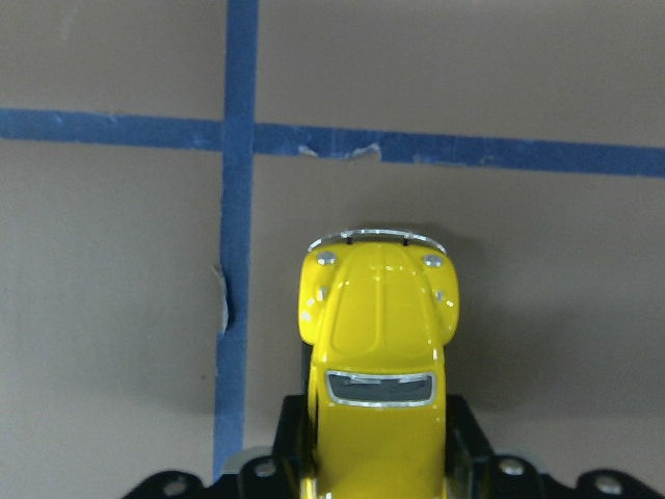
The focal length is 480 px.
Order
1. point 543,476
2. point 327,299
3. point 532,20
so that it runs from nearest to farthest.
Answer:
point 543,476
point 327,299
point 532,20

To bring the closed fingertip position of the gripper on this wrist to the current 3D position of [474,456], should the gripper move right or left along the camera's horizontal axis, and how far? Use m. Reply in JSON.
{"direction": "right", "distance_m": 0.022}

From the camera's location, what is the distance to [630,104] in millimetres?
163

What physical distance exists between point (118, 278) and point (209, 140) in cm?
5.6

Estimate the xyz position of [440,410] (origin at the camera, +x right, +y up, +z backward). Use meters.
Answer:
(0.027, -0.042, -0.126)

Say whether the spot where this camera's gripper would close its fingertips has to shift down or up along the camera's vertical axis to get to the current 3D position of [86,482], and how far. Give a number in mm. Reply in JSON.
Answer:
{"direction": "down", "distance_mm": 25}

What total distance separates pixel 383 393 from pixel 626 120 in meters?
0.124

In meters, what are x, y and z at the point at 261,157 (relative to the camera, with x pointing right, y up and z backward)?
(-0.026, 0.031, -0.162)

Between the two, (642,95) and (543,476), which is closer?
(543,476)

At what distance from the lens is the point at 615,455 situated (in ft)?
0.567

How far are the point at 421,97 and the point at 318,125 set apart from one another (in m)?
0.036

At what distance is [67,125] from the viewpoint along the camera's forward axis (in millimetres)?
160

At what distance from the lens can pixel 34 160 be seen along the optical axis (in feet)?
0.528

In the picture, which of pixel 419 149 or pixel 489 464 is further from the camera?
pixel 419 149

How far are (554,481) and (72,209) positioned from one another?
0.537 ft

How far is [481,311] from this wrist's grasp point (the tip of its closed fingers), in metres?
0.054

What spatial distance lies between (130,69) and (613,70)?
0.531 ft

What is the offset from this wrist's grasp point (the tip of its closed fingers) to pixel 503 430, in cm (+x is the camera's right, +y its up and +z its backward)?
(4.7, -0.7, -1.1)

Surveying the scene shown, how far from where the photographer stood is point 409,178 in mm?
163

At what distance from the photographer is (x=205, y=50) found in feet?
0.522

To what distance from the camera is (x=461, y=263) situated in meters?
0.166

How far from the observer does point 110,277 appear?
165 mm

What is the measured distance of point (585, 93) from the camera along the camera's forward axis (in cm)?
16.2

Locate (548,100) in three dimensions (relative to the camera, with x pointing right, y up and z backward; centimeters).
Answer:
(7.1, 5.0, -16.2)

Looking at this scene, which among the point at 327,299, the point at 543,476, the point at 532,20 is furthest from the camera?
the point at 532,20

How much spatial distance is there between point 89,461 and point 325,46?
16.6cm

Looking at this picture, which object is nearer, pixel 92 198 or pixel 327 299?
pixel 327 299
